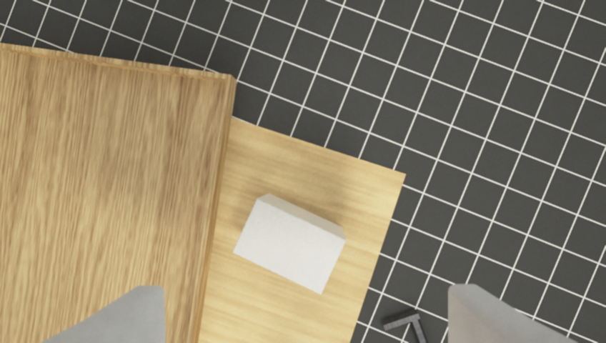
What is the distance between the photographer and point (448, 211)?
235mm

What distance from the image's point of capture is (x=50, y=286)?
0.807ft

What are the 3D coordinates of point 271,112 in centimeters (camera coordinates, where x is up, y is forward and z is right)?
(3.8, 24.1, -2.0)

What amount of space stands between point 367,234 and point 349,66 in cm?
10.7

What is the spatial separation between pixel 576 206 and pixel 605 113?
5.9cm

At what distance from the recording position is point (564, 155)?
231 millimetres

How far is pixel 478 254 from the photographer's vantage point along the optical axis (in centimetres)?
23.4

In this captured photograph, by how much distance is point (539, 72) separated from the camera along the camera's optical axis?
23.2cm

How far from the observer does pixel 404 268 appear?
237 mm

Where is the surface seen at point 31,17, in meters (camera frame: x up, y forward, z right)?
(0.102, 0.250, -0.180)

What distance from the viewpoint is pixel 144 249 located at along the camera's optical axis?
0.24m

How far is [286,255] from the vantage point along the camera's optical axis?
195 millimetres

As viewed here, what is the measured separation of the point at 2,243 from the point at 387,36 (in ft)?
0.93

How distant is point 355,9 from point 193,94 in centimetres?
11.6
